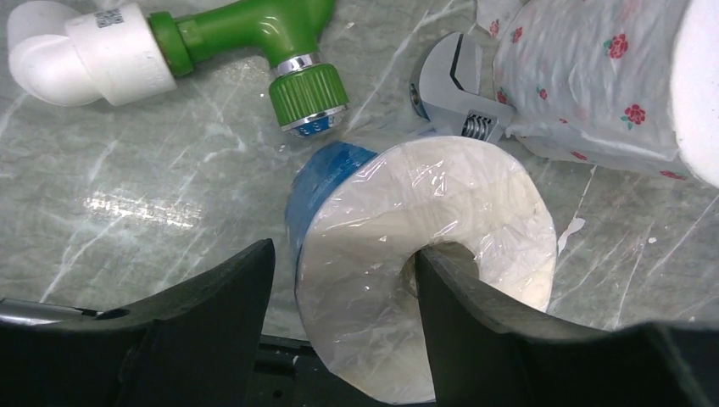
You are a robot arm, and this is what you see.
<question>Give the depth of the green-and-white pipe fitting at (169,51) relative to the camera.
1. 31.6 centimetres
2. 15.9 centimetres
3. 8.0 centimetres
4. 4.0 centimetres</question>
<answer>2. 15.9 centimetres</answer>
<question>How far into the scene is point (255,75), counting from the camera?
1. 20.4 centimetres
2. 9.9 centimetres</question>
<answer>1. 20.4 centimetres</answer>
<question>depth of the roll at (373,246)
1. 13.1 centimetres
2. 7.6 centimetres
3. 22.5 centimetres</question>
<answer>1. 13.1 centimetres</answer>
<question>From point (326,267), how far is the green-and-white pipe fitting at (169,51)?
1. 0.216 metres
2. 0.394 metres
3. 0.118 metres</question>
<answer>3. 0.118 metres</answer>
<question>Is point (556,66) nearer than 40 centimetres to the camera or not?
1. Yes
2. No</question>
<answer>1. Yes</answer>
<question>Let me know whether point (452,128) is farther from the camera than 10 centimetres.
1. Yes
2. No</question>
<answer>1. Yes</answer>
